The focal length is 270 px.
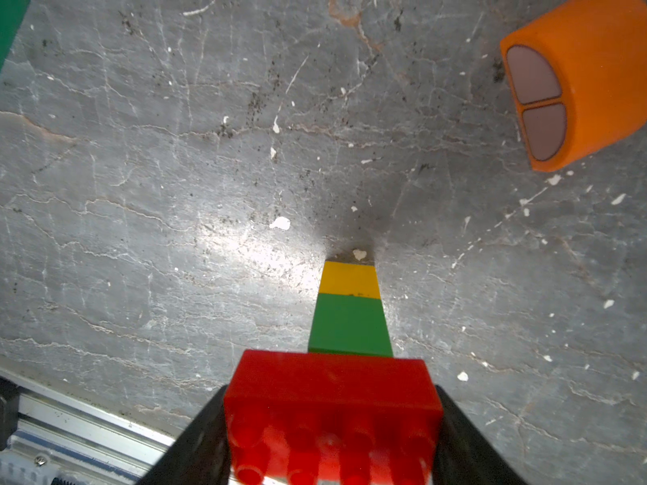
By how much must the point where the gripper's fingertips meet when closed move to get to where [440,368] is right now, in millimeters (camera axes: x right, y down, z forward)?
(78, 32, 93)

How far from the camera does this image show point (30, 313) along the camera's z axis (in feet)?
0.69

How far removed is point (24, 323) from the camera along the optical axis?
21.2cm

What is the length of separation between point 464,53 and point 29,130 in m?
0.25

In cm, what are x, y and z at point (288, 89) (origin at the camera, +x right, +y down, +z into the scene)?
(-1.9, -7.6, 14.5)

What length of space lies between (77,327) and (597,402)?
1.244ft

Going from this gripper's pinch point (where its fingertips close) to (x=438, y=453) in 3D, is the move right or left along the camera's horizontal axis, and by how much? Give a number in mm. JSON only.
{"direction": "right", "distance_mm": 30}

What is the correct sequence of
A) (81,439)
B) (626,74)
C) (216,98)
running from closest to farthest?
(626,74)
(216,98)
(81,439)

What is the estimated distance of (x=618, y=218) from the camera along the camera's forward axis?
147mm

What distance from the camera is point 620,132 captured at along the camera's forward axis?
11.0cm

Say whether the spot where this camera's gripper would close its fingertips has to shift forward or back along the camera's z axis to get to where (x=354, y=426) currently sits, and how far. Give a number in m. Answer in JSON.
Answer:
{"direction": "back", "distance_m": 0.019}

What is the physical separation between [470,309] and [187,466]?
166 millimetres

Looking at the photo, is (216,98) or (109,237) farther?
(109,237)

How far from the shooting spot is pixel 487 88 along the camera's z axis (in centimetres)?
13.5

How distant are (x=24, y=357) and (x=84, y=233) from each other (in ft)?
0.42

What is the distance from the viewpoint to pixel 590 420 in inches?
7.44

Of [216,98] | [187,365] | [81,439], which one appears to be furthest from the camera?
[81,439]

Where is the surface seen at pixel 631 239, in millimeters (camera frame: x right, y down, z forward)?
(177, -1, 149)

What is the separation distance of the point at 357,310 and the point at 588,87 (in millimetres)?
122

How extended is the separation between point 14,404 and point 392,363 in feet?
1.07

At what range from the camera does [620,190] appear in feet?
0.47

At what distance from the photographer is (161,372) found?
0.21 meters

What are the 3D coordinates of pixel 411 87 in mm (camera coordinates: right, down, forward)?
(46, -74, 138)

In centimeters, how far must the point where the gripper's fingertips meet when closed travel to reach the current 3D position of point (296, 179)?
10.8

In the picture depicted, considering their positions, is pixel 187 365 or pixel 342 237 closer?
pixel 342 237

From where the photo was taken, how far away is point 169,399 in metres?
0.22

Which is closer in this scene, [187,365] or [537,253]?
[537,253]
